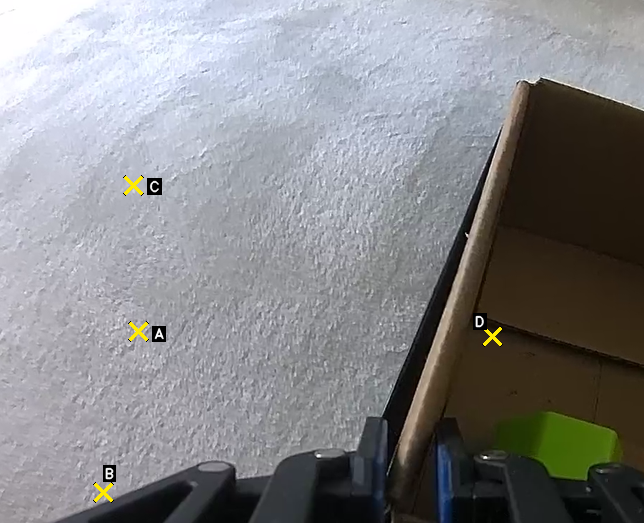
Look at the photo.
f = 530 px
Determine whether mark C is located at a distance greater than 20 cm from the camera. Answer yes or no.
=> yes
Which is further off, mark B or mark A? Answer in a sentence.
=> It would be mark A.
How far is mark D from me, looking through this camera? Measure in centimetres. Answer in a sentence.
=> It's about 22.2 cm away.
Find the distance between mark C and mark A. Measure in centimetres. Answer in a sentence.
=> The distance is about 11.3 cm.
